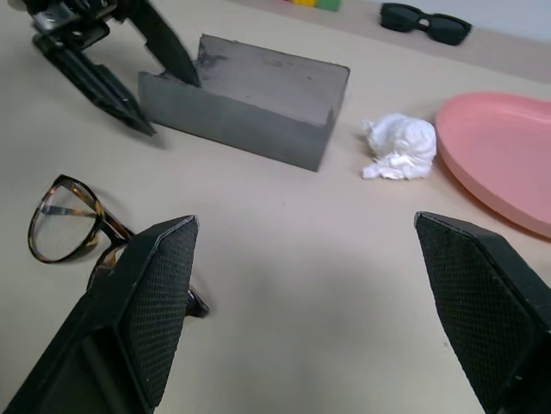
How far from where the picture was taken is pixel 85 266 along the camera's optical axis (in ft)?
0.614

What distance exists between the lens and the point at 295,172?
0.863ft

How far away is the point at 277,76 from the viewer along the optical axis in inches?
12.52

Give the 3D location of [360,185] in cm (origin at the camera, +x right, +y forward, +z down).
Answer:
(6.7, 26.0, -1.5)

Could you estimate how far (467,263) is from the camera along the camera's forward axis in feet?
0.242

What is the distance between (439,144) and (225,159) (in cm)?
17.7

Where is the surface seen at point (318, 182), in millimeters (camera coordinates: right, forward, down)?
(35, 258, -18)

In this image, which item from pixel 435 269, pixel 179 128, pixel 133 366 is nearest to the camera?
pixel 133 366

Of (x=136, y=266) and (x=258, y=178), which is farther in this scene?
(x=258, y=178)

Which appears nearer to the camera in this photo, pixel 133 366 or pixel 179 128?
pixel 133 366

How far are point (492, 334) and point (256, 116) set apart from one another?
8.33 inches

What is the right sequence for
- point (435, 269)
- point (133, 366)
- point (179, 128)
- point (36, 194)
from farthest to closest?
1. point (179, 128)
2. point (36, 194)
3. point (435, 269)
4. point (133, 366)

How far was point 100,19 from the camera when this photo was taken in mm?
237

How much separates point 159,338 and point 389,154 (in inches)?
8.99

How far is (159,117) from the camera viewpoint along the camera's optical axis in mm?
279

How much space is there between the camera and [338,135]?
302 mm

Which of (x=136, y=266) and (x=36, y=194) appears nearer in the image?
(x=136, y=266)

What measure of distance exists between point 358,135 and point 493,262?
0.827 ft

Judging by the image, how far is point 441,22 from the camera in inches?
20.20

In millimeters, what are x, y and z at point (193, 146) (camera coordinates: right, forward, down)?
(-63, 271, -48)

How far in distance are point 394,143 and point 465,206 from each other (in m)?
0.072

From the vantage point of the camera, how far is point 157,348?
2.75 inches

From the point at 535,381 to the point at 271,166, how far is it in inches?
8.71
